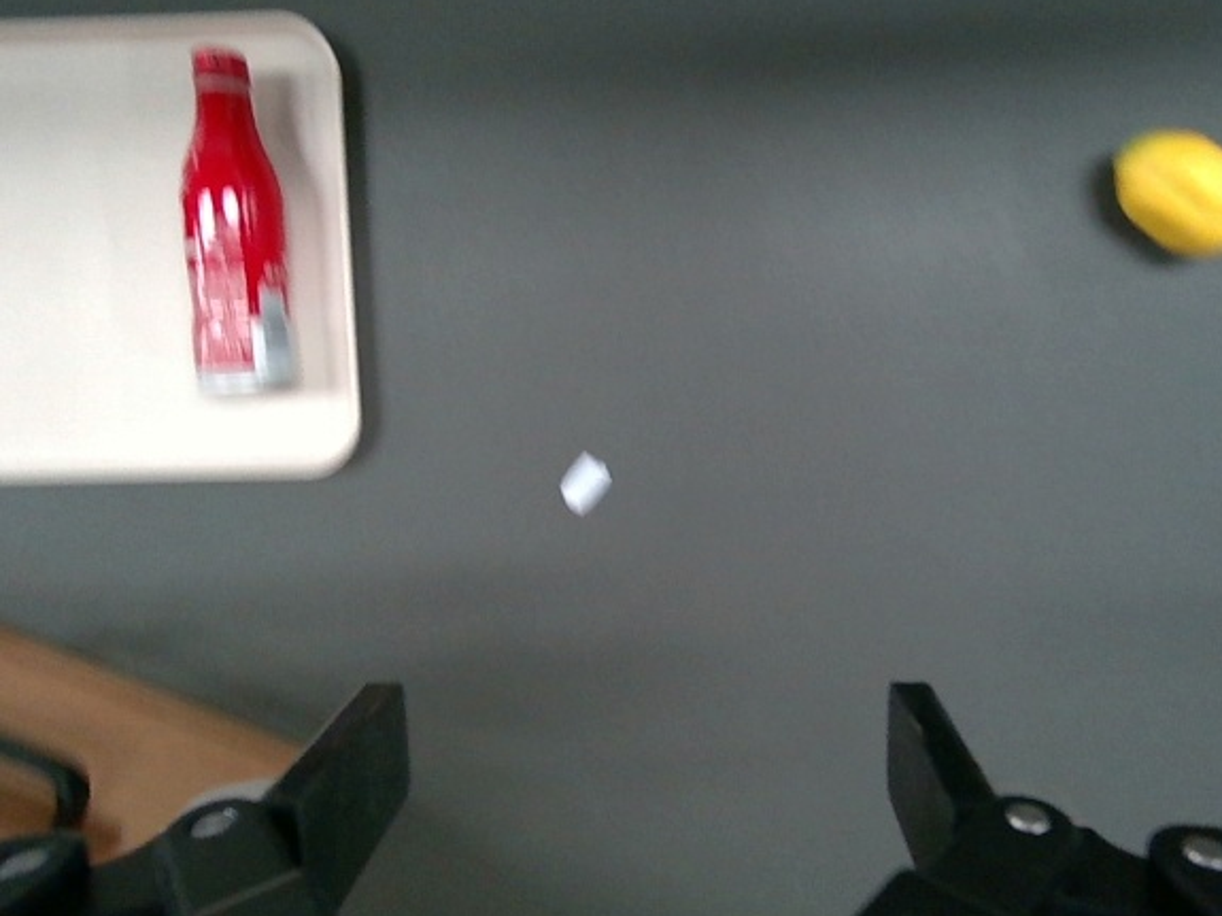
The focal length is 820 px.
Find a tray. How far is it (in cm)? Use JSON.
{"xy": [100, 404], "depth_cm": 50.4}
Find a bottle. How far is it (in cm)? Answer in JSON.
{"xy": [228, 194], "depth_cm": 46.1}
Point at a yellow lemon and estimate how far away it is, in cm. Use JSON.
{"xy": [1201, 205], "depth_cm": 44.8}
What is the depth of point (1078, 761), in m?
0.52
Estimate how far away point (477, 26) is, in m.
0.49
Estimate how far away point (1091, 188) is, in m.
0.49
